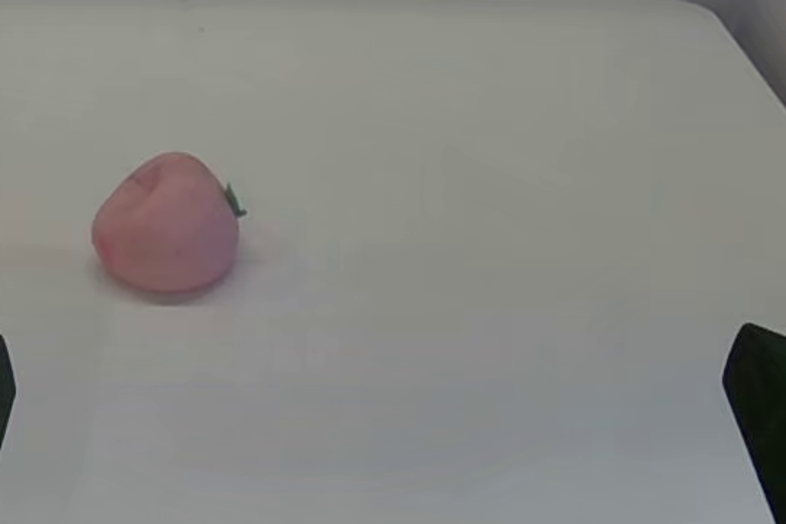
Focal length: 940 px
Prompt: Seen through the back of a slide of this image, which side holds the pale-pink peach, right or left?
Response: right

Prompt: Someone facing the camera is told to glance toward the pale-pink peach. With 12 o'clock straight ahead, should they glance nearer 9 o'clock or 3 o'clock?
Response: 3 o'clock

